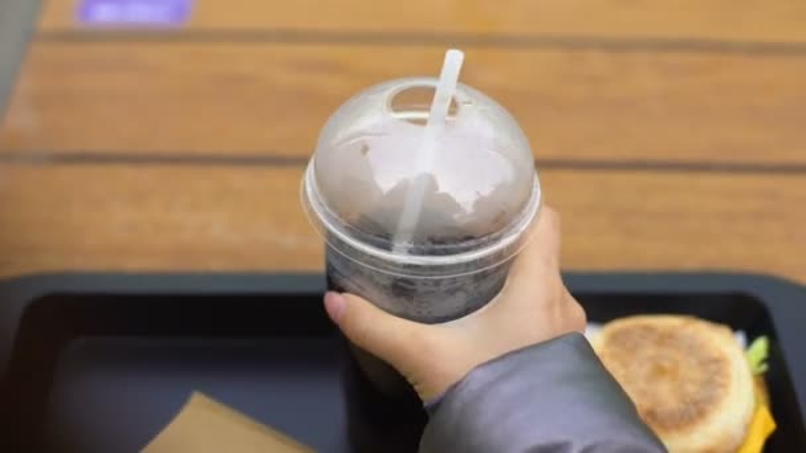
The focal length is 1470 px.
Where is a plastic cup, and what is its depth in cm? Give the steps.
Location: (451, 203)
Edges: (371, 89), (469, 311)
Size in the image = √((469 − 371)² + (311 − 89)²) = 243 px
True size ≈ 10.0 cm
Distance = focal length × true size / size in the image = 1470 × 10.0 / 243 = 60.5 cm
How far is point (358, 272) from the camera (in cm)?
61.5
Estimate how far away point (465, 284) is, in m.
0.614
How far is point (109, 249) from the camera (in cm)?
80.3
